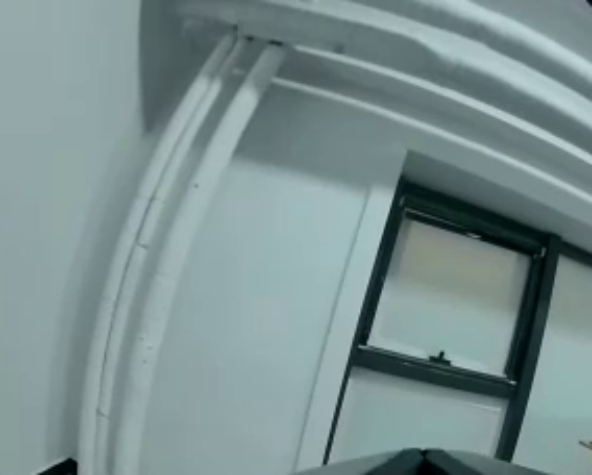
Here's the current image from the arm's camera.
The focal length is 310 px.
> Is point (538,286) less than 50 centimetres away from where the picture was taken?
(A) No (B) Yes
A
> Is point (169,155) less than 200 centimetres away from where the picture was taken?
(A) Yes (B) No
A
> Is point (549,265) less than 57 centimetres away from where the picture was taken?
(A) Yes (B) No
B
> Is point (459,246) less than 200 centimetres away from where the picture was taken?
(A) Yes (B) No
A
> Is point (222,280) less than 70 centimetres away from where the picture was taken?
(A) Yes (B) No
B
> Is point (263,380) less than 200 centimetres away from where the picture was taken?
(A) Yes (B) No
A
